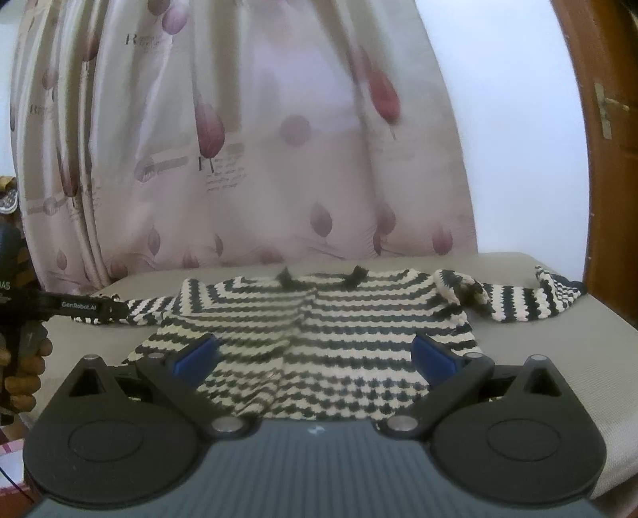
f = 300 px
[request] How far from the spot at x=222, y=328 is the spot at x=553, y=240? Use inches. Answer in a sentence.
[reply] The spot at x=553, y=240 and the spot at x=222, y=328 sit about 30.4 inches from each other.
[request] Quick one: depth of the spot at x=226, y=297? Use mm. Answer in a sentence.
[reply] The distance from the camera to the spot at x=226, y=297 is 535 millimeters.
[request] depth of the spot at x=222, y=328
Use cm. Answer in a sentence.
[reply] The depth of the spot at x=222, y=328 is 42.2 centimeters.
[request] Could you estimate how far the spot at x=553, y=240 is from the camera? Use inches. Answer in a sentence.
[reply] The spot at x=553, y=240 is at a depth of 23.2 inches.
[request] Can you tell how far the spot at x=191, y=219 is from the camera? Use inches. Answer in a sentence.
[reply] Looking through the camera, the spot at x=191, y=219 is about 29.2 inches away.
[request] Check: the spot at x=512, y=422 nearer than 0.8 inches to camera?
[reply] no
